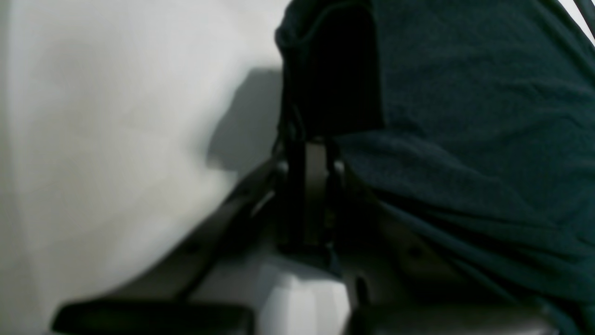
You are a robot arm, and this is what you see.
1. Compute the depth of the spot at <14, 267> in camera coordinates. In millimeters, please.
88 millimeters
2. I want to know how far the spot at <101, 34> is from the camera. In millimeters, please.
108 millimeters
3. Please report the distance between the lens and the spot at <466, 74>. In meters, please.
0.173 meters
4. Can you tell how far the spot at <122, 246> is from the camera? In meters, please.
0.100 meters
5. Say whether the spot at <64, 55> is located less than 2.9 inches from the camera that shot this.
no
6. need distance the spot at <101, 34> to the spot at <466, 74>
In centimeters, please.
21.1 centimeters
